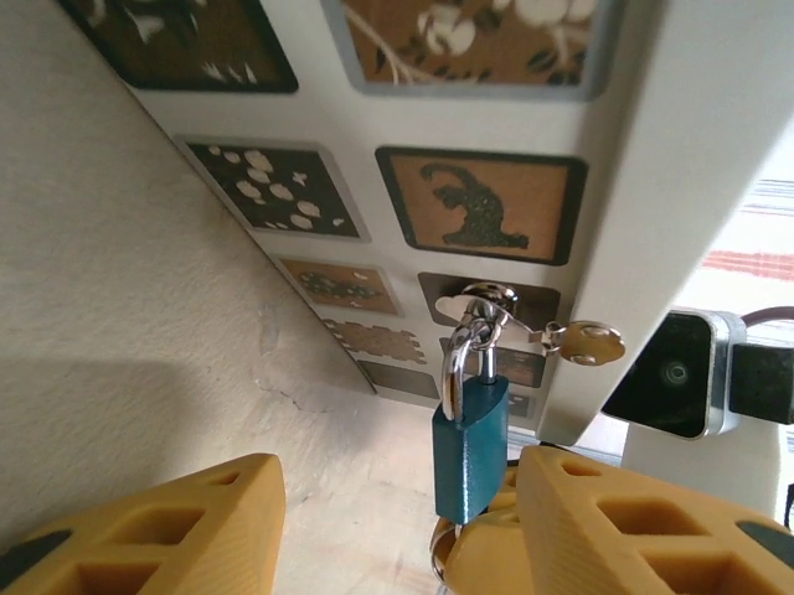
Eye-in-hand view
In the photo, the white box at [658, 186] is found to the right of the gripper.
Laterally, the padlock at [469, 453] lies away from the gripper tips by 1.5cm right.
